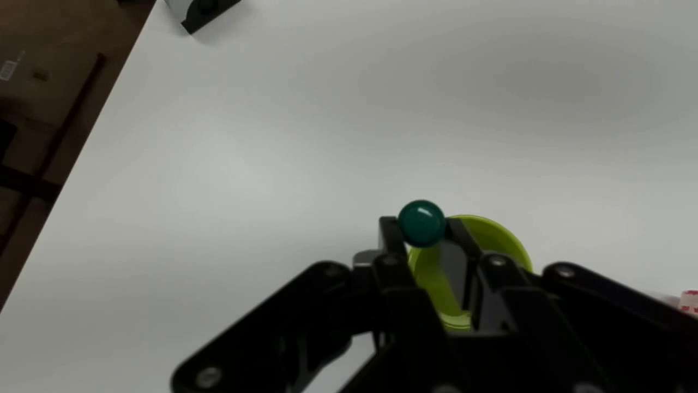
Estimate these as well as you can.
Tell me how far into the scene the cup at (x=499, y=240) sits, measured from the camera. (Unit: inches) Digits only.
11
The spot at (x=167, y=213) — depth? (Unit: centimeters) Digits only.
44
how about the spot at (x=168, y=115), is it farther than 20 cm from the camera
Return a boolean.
True
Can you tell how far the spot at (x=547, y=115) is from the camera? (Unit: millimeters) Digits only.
389
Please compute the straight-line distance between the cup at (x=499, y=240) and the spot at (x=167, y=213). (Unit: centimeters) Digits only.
34
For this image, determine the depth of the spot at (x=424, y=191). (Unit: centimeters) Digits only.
39
